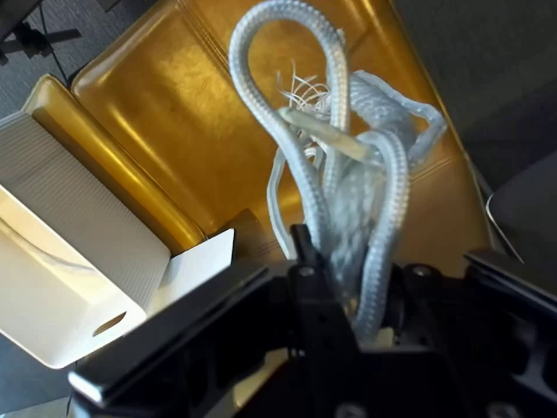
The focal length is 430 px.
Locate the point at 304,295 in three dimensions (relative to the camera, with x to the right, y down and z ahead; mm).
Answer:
(7, 23, 114)

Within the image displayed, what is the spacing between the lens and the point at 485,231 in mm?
551

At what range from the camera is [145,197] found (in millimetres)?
719

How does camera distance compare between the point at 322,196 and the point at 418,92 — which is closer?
the point at 322,196

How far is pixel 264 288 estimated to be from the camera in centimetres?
12.3

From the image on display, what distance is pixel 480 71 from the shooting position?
131.9cm

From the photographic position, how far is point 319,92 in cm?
59.7

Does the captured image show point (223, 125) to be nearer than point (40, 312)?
Yes

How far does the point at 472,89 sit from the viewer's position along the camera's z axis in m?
1.348

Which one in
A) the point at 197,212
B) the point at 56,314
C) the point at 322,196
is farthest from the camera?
the point at 56,314

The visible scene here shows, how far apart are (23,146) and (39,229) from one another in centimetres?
23.9

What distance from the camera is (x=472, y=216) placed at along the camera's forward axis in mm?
554

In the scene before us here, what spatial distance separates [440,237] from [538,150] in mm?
1094

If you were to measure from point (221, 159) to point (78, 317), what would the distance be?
486mm

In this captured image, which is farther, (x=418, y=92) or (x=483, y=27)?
(x=483, y=27)

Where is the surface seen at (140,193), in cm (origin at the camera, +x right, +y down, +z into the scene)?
(-23.8, -2.6, 71.8)

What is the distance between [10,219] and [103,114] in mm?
330

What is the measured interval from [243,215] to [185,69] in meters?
0.251

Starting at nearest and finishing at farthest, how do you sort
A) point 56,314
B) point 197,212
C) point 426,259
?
point 426,259 → point 197,212 → point 56,314

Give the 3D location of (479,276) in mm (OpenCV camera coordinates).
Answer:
(60, 20, 132)

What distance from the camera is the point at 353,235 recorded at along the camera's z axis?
0.474 ft

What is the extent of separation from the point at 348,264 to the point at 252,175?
0.546 metres

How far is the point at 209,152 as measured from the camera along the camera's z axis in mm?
667
